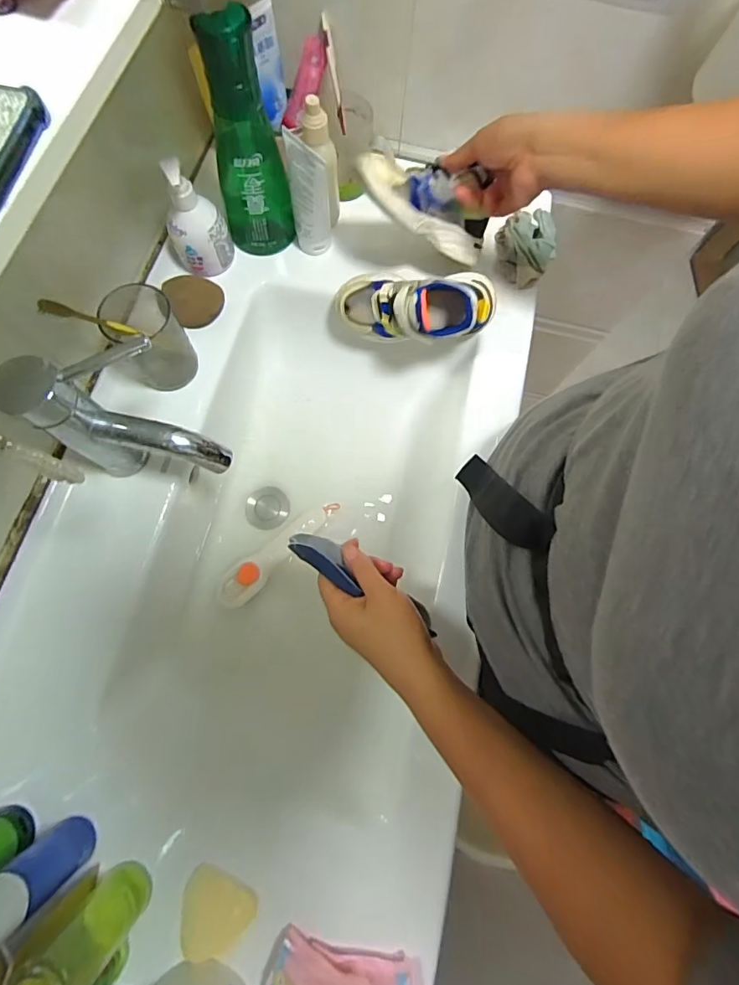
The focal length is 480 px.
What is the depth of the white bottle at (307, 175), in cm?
56.7
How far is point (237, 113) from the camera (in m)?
0.48
